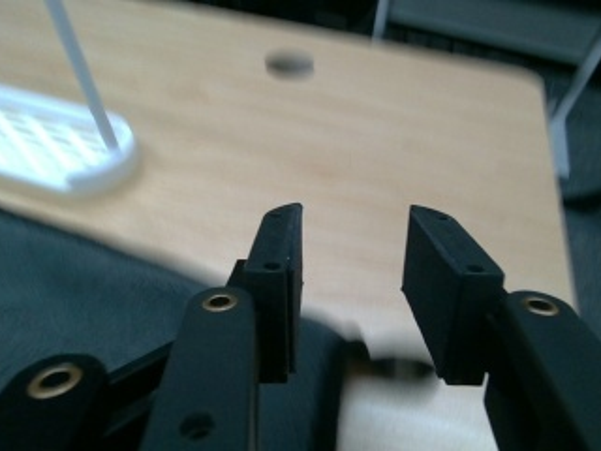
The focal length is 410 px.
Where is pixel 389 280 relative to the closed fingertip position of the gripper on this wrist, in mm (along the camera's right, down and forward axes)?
(38, 26, 125)

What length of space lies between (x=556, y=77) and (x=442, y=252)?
2.053 meters

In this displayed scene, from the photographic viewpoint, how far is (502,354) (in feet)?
0.215

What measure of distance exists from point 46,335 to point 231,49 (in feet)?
1.048

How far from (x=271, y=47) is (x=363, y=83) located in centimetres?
11.0

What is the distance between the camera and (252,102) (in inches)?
13.97

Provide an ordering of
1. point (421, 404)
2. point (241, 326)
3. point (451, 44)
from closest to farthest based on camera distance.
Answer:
point (241, 326)
point (421, 404)
point (451, 44)

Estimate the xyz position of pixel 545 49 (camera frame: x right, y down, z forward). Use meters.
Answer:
(0.873, -0.627, 1.402)

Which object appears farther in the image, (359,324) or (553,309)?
(359,324)

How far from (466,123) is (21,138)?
34.4 cm

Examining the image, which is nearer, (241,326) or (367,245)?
(241,326)

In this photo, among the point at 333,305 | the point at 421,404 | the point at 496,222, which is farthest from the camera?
the point at 496,222

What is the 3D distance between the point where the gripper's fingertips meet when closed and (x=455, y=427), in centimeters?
12.7

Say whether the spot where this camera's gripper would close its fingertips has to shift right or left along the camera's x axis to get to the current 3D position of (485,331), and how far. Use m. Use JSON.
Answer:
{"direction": "right", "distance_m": 0.020}

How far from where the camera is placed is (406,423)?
186 millimetres

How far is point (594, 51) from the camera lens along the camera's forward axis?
1289 mm

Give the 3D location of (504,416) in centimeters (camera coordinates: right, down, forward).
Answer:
(3.3, 3.1, 6.5)

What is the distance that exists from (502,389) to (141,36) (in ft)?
1.539

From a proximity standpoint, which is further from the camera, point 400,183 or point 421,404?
point 400,183

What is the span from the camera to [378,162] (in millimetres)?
307

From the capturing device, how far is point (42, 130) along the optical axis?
0.297 meters

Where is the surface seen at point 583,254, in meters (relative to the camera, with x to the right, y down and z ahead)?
(0.833, 0.086, 1.157)

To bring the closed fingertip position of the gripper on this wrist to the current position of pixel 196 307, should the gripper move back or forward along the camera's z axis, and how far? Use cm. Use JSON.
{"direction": "back", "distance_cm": 4.2}

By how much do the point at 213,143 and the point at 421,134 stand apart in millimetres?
168

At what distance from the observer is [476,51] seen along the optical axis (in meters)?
1.791

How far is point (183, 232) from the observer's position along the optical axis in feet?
0.844

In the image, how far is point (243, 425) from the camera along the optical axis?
47mm
